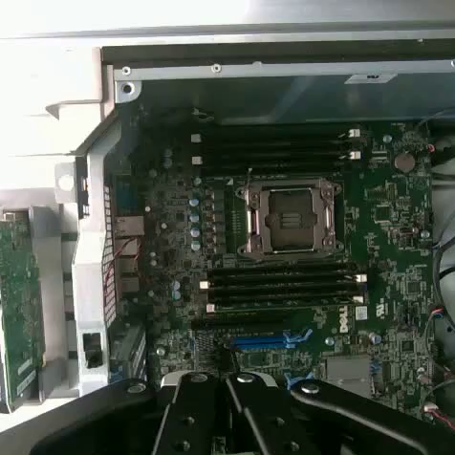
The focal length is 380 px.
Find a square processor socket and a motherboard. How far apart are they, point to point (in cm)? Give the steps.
Square processor socket: pixel (289, 212), depth: about 35.9 cm
Motherboard: pixel (278, 260), depth: about 36.0 cm
Difference in the image plane: about 4.7 cm
Depth difference = 36.0 - 35.9 = 0.1 cm
Straight-line distance = sqrt(difference in the image plane^2 + depth difference^2) = sqrt(4.7^2 + 0.1^2) = 4.7 cm
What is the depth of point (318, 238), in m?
0.359
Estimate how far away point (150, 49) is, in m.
0.207
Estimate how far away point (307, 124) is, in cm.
35.7
